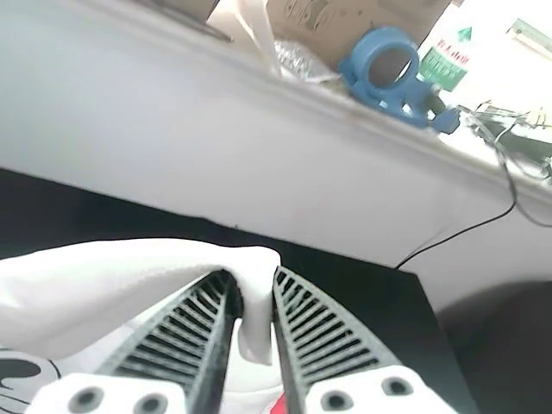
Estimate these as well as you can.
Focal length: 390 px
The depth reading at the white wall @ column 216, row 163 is 50.4 centimetres.
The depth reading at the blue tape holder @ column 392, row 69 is 46.7 centimetres.
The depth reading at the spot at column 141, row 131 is 46.9 centimetres.
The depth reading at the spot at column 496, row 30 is 45.9 centimetres.
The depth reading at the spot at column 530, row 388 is 63.6 centimetres.
